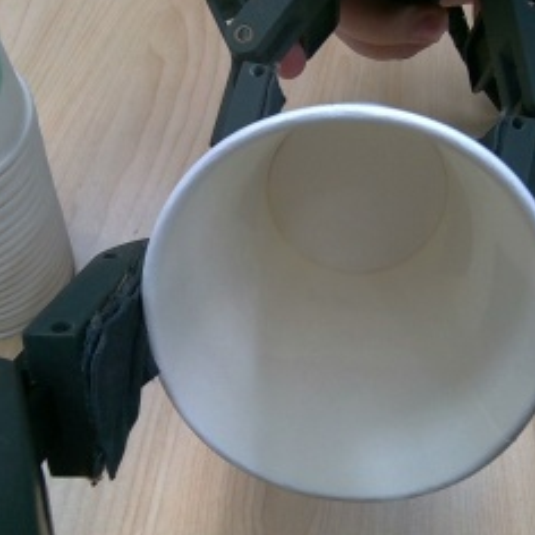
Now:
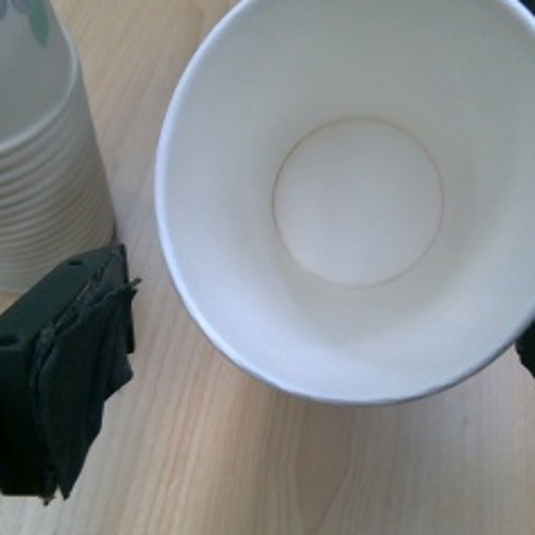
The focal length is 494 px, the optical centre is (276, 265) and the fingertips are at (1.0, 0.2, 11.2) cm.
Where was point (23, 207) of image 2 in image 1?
out of view
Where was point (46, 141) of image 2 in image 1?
[0, 186]
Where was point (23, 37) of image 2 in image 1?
out of view
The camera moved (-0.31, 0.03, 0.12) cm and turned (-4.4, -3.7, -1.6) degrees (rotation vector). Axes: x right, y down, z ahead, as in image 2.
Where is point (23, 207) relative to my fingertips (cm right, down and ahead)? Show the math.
Match in image 1: out of view, so can't triangulate
Estimated depth ≈ 16.6 cm
Right of the camera = (x - centre x) × depth / focal length = (23 - 276) × 16.6 / 494 = -8.5 cm
Down from the camera = (y - centre y) × depth / focal length = (207 - 265) × 16.6 / 494 = -1.9 cm
From the fingertips = (right, down, depth) - fingertips = (-8.5, -1.9, 16.6) - (1.0, 0.2, 11.2) = (-9.5, -2.1, 5.4) cm
Between the fingers? no
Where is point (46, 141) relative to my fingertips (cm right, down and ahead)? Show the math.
Match in image 1: (0, 186)
Lens distortion: small
Corrected for the turn = (0, 186) rotated by (4.4, 3.7, 1.6) degrees = (39, 143)
Disparity in x = 39 - 46 = -7 px, too small to triangulate
Estimated depth ≈ 15.1 cm
Right of the camera = (x - centre x) × depth / focal length = (46 - 276) × 15.1 / 494 = -7.0 cm
Down from the camera = (y - centre y) × depth / focal length = (141 - 265) × 15.1 / 494 = -3.8 cm
From the fingertips = (right, down, depth) - fingertips = (-7.0, -3.8, 15.1) - (1.0, 0.2, 11.2) = (-8.0, -4.0, 3.9) cm
Between the fingers? no
